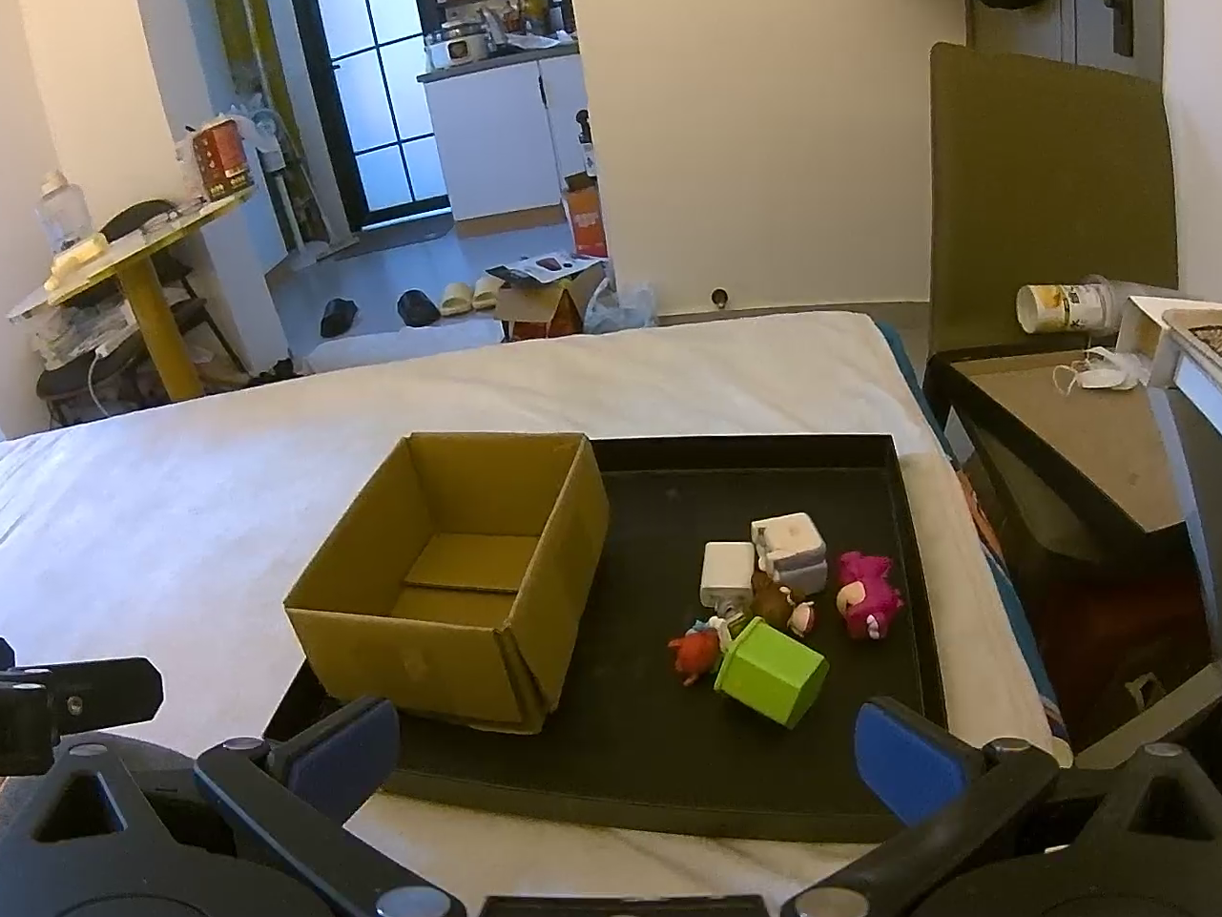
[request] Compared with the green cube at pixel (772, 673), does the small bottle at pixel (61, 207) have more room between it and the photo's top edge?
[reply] no
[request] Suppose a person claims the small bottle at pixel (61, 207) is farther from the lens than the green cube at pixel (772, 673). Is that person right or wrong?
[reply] right
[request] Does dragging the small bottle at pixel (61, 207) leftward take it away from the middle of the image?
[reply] yes
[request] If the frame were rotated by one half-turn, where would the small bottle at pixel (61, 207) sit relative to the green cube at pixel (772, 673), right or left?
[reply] right
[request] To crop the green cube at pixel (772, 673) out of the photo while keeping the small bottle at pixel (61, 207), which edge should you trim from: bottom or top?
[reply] bottom
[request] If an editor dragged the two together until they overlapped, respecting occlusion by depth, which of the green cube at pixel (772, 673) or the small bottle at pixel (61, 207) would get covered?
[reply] the small bottle
